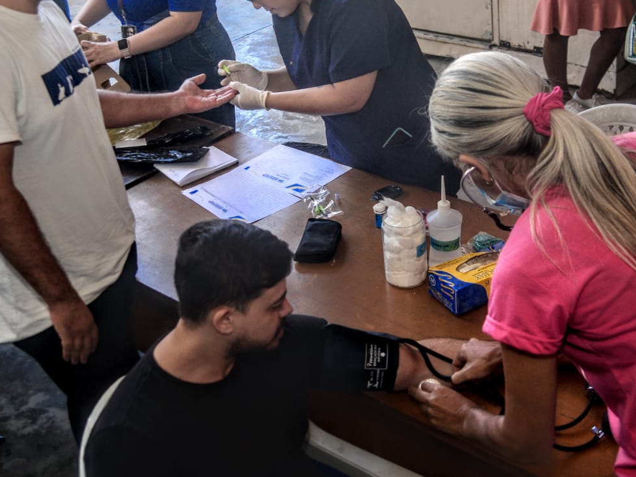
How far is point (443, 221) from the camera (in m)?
1.96
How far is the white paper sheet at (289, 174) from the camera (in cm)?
253.9
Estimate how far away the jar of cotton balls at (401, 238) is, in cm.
183.7
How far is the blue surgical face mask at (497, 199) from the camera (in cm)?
169.7
